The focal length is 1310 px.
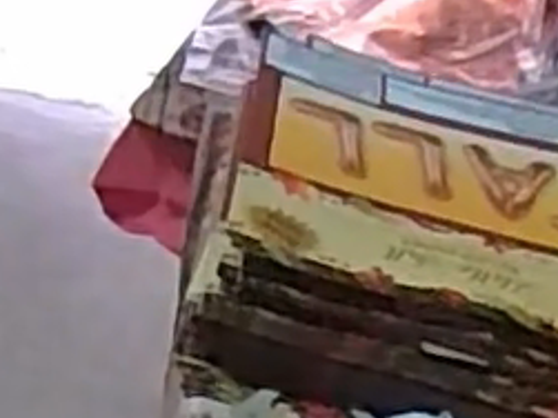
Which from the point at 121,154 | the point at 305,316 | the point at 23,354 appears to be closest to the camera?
the point at 305,316

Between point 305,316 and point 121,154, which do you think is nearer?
point 305,316

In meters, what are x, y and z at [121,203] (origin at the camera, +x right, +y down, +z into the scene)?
(-0.119, -0.004, 0.989)

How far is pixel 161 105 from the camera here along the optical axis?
0.881m

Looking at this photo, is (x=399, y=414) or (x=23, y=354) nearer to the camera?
(x=399, y=414)

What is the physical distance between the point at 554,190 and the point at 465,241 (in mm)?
66

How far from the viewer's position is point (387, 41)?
2.326 ft

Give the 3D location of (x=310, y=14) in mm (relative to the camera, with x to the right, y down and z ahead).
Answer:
(17, -107, 731)

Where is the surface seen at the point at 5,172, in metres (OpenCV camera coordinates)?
(-0.375, -0.051, 1.782)

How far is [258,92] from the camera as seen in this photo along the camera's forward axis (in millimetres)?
605

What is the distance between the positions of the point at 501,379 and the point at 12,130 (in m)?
1.426

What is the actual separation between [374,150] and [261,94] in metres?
0.060

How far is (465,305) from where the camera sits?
516 mm

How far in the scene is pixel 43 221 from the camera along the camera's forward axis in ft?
5.389

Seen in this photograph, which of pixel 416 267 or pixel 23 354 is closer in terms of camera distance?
pixel 416 267

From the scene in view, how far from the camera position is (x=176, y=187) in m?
0.935

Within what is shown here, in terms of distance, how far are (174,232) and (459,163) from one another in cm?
39.9

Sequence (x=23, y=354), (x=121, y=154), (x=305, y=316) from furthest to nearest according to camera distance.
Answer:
(x=23, y=354) > (x=121, y=154) > (x=305, y=316)

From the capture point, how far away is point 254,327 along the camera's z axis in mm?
515

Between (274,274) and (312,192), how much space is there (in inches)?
1.74

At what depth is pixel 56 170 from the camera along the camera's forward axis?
177.2cm

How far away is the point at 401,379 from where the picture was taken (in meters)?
0.520
